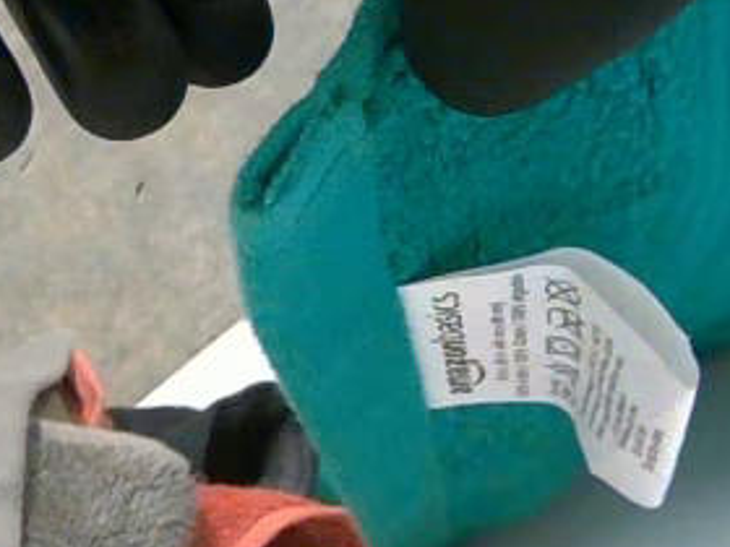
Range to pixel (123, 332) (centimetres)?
Estimated at 59.5 centimetres.
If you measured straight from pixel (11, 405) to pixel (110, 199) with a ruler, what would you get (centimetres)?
Around 32.2 centimetres.
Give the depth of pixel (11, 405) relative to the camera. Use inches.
About 10.7 inches from the camera.
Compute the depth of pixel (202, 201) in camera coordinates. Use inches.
About 23.6 inches from the camera.
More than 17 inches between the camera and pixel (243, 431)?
No
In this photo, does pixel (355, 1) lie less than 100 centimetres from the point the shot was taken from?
Yes
